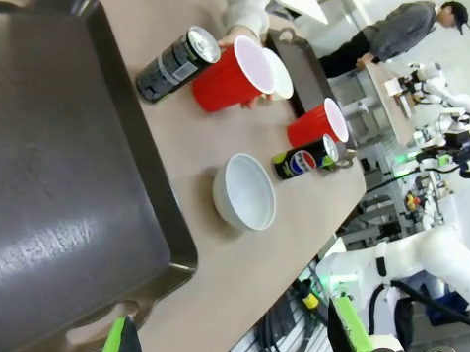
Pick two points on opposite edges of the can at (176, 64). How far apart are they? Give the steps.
Physical size ≈ 4.9 cm
Edges: (164, 51), (190, 80)
Apparent size = √((190 − 164)² + (80 − 51)²) = 39 px
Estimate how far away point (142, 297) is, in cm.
37.2
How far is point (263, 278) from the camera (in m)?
0.578
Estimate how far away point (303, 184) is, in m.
0.782
